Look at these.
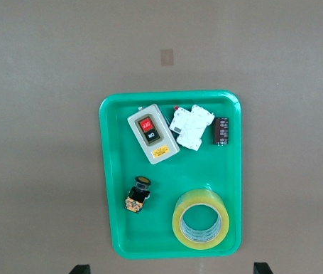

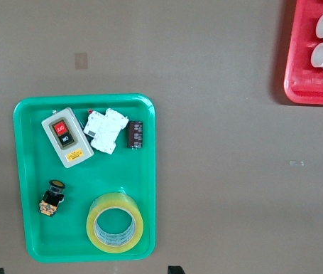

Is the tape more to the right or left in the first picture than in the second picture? right
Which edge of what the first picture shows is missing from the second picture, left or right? left
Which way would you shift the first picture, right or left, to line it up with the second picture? left
